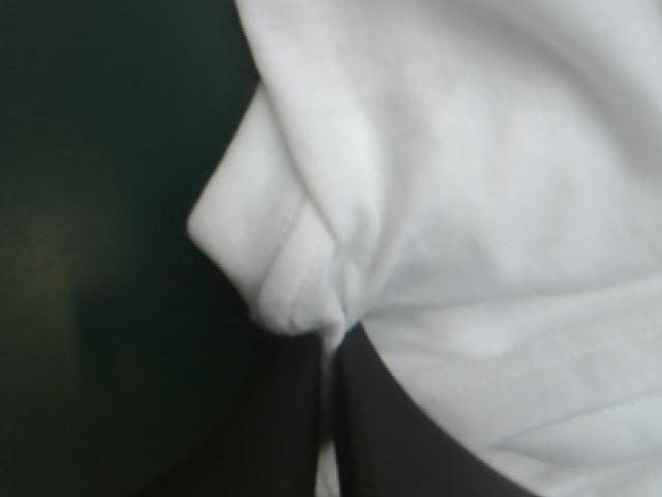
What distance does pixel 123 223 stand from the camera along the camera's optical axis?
109 millimetres

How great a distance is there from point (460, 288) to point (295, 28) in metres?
0.07

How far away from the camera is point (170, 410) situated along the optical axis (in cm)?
11.9

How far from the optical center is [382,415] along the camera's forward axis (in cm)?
7.8

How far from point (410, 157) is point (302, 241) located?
3.1 centimetres

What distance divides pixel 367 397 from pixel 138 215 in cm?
6.1

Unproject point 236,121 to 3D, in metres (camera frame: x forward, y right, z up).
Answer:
(0.108, -0.019, 0.021)

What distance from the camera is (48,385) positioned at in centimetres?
11.4

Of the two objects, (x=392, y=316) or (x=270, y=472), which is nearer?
(x=270, y=472)

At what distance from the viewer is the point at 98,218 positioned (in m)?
0.11

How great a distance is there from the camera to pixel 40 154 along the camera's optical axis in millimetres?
105

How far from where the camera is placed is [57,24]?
0.10 m

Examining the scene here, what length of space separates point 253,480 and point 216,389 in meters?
0.06

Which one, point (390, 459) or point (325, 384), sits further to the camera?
point (325, 384)

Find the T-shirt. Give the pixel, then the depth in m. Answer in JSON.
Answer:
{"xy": [465, 186], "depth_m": 0.116}

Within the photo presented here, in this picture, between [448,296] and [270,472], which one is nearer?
[270,472]

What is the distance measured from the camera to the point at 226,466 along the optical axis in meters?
0.06

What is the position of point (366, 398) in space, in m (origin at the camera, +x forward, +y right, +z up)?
(0.083, 0.006, -0.028)
